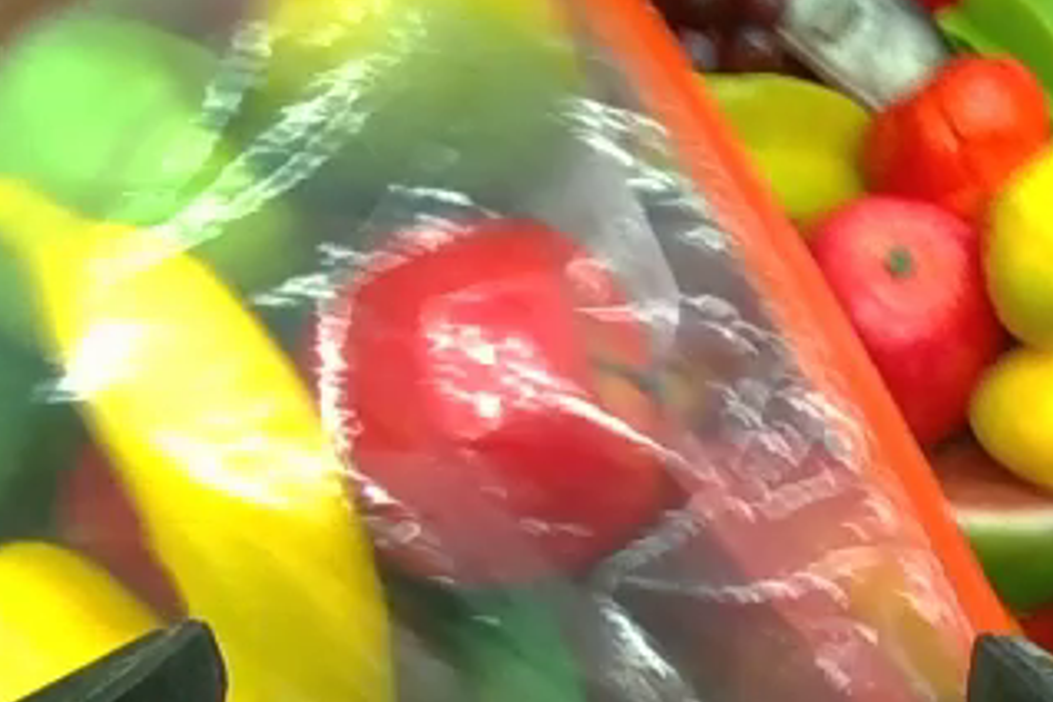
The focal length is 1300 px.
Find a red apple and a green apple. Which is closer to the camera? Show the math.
Red apple: at (899, 259), depth ≈ 37.1 cm
Green apple: at (91, 114), depth ≈ 24.9 cm
Depths: 24.9 < 37.1
Closer: green apple
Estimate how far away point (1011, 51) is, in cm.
45.4
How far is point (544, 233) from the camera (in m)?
0.26
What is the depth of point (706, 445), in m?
0.25
